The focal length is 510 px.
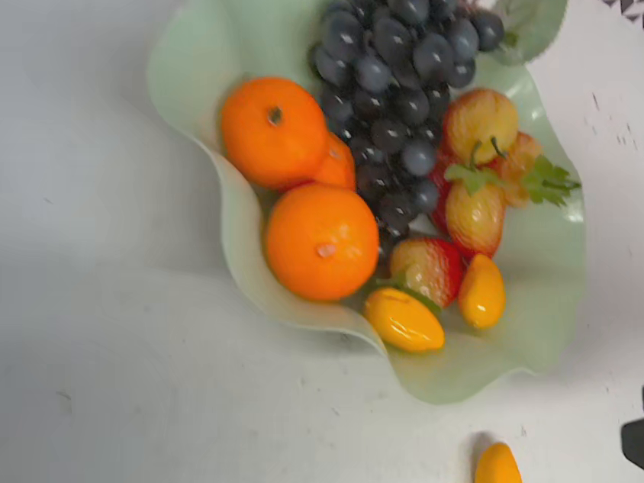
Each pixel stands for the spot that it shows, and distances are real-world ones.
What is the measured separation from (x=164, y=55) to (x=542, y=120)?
0.214m

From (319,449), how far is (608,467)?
0.208m

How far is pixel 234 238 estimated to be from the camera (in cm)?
19.3

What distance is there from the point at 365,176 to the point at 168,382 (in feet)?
0.411

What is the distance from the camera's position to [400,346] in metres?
0.225

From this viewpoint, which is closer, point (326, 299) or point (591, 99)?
point (326, 299)

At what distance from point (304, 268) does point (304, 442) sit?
7.9 centimetres

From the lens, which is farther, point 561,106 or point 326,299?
point 561,106

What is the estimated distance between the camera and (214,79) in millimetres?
229

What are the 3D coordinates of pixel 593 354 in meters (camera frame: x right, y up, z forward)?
(0.195, -0.076, 0.333)

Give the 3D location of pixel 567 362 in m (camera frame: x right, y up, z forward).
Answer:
(0.168, -0.078, 0.320)

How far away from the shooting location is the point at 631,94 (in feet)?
1.706

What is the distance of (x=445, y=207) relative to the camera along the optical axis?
27.3 centimetres

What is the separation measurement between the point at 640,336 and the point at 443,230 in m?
0.218

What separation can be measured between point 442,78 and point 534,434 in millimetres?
201

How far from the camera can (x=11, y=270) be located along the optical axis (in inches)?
8.46

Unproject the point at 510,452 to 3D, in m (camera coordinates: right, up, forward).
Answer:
(0.101, -0.107, 0.255)

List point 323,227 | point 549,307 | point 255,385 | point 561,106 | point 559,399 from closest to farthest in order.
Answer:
point 323,227, point 255,385, point 549,307, point 559,399, point 561,106

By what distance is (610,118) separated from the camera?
1.543 feet

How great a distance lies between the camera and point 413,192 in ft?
0.872

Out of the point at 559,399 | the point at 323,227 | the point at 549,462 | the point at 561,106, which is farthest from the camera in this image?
the point at 561,106

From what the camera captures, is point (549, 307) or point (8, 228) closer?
point (8, 228)

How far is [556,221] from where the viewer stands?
0.286 meters
